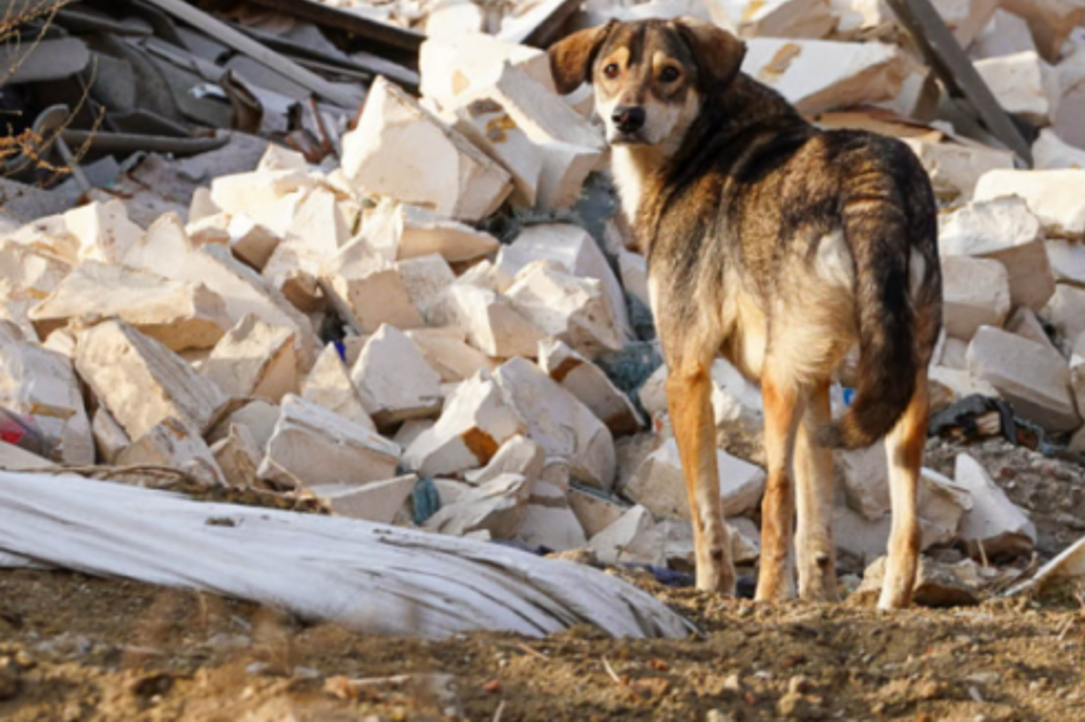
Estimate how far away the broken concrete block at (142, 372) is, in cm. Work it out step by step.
Edge pixels: (79, 331), (203, 434)
Physical span ≈ 36.8 cm
Span in the image = √((203 − 79)² + (434 − 331)²) = 161 px
Focal length ≈ 3840 px
Distance from the camera = focal length × physical span / span in the image = 3840 × 36.8 / 161 = 877.7 cm
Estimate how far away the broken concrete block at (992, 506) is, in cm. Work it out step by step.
Edge pixels: (971, 455), (971, 554)
Physical span ≈ 24.8 cm
Span in the image = 554 − 455 = 99 px
Distance from the camera = focal length × physical span / span in the image = 3840 × 24.8 / 99 = 961.9 cm
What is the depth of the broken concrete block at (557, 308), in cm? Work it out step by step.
Edge pixels: (507, 287), (625, 340)
Physical span ≈ 36.1 cm
Span in the image = √((625 − 507)² + (340 − 287)²) = 129 px
Distance from the camera = focal length × physical span / span in the image = 3840 × 36.1 / 129 = 1074.6 cm
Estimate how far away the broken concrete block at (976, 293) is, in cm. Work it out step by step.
Edge pixels: (967, 256), (967, 341)
Physical span ≈ 26.6 cm
Span in the image = 341 − 256 = 85 px
Distance from the camera = focal length × physical span / span in the image = 3840 × 26.6 / 85 = 1201.7 cm
